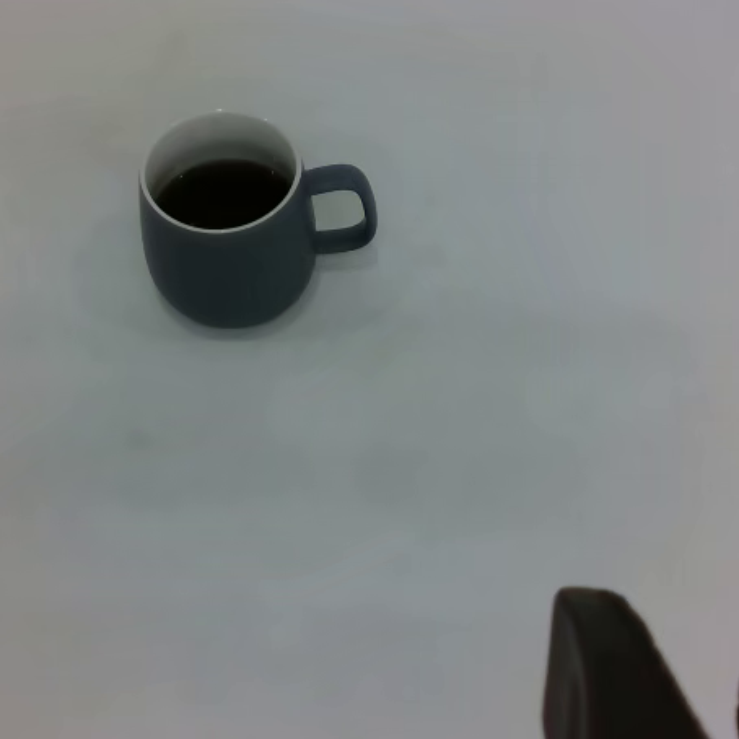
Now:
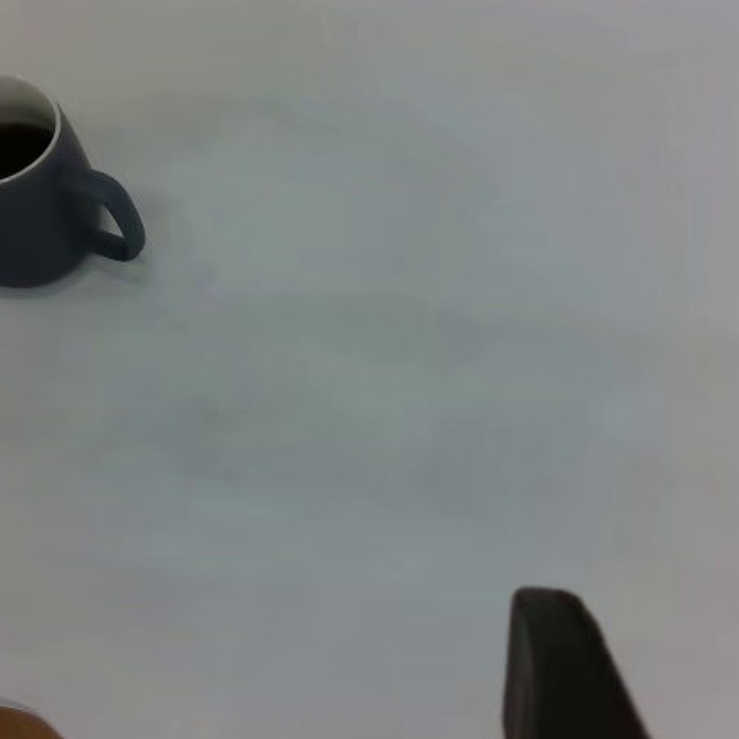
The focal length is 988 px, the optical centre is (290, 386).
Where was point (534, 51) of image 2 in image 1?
[435, 35]
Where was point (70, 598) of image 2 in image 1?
[6, 630]
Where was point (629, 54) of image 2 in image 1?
[527, 32]
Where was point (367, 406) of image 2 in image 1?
[295, 405]
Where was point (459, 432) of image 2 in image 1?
[389, 423]
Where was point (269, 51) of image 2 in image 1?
[169, 53]
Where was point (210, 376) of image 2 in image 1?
[134, 389]
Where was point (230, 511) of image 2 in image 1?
[164, 525]
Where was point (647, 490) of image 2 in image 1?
[577, 465]
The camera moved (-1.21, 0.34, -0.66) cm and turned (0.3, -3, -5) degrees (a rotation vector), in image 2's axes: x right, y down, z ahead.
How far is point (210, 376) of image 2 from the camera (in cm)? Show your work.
Match in image 1: (134, 389)
Lens distortion: small
With the camera's turn undone = (134, 389) rotated by (-0.3, 3, 5) degrees = (187, 383)
Shift in x = 187 - 210 = -23 px
Pixels from centre = 187 - 290 = -103 px
Depth = (focal length * move right - pixels from centre * move ahead) / shift = (988 * (-1.21) - (-103) * (-0.66)) / (-23) = (-1195.48 - 67.98) / (-23) = -1263.46 / (-23) = 54.9 cm
